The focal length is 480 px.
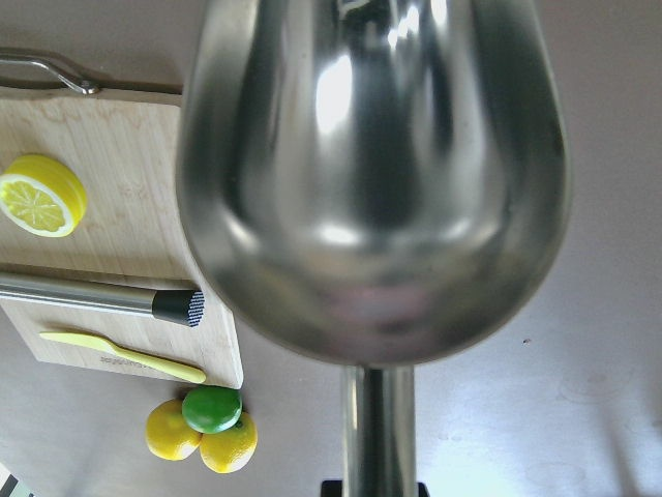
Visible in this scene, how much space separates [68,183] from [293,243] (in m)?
0.314

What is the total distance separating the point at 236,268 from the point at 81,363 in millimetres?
517

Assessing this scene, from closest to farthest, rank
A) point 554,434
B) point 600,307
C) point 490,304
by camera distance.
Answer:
point 490,304 < point 600,307 < point 554,434

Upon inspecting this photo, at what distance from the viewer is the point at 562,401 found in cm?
47.5

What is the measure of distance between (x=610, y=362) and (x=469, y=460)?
0.772ft

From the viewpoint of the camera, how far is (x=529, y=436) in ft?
1.729

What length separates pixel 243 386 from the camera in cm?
54.3

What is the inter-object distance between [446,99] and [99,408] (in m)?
0.671

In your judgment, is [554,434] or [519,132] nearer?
[519,132]

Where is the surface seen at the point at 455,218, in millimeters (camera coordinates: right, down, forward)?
(25, -6, 95)

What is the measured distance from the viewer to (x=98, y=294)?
0.407 meters

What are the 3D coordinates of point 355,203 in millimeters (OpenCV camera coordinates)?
(4, -8, 92)

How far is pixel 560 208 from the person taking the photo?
5.50 inches

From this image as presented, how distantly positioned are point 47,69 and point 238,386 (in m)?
0.347

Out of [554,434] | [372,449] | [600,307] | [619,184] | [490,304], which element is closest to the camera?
[372,449]

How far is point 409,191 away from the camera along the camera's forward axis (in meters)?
0.094

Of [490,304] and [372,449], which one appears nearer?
[372,449]

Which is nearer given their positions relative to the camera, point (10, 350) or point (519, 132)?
point (519, 132)

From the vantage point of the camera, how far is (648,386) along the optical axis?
1.450ft

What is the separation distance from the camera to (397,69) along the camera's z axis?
10.6 centimetres

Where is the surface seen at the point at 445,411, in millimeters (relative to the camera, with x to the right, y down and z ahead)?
(122, 178, 518)

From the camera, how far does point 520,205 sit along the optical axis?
0.106 metres

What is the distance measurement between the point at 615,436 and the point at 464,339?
1.685ft
